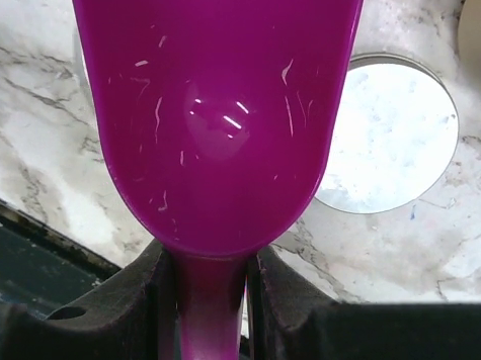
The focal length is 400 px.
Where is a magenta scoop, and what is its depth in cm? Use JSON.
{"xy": [217, 42], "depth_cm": 10.2}
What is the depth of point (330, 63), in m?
0.102
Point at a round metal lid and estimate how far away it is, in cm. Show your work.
Location: (397, 123)
Opposite edges: (375, 213), (413, 62)
Span in pixels = sqrt((413 - 375)^2 + (213 - 62)^2) = 156 px
True span ≈ 8.1 cm
Distance from the camera = focal length * true span / span in pixels = 400 * 8.1 / 156 = 20.8 cm
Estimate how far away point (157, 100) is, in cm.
10.7
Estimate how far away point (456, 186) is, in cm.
22.0
